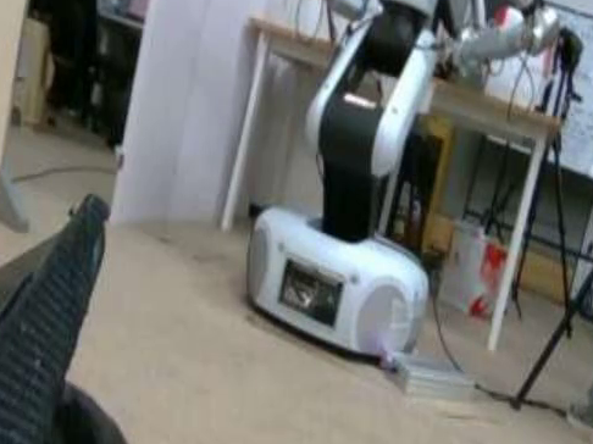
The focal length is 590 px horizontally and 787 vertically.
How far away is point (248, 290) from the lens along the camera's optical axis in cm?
174.4

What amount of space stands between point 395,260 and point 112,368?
0.741 m

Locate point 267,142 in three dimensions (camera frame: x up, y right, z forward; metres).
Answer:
(0.269, -0.129, 2.697)

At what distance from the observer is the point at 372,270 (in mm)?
1463

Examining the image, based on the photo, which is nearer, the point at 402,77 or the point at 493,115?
the point at 402,77

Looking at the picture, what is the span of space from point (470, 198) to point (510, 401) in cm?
198.9

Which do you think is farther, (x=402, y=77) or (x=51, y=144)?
(x=51, y=144)

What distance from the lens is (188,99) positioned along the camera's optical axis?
2.149 m

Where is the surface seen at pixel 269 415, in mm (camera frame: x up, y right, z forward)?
(-270, -51, 1103)

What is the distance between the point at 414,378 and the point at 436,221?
7.190ft

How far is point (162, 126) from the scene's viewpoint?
6.756 ft

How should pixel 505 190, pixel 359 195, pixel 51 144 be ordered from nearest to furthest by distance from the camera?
pixel 359 195 < pixel 51 144 < pixel 505 190

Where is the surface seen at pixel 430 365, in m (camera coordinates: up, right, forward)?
(-0.276, 0.342, 1.508)

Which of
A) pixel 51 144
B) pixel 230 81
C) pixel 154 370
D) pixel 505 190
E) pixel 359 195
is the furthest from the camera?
pixel 505 190

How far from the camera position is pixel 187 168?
2.233 meters

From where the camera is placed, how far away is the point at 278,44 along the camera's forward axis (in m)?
2.341

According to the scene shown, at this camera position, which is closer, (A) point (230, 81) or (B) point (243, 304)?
(B) point (243, 304)

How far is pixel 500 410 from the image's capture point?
1.528 m

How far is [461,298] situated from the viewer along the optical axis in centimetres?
239.6

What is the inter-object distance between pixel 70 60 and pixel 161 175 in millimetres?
2042

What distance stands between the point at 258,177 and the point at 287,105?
0.281 m

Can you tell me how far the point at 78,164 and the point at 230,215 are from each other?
0.749 m

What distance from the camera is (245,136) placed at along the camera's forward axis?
231.4 centimetres
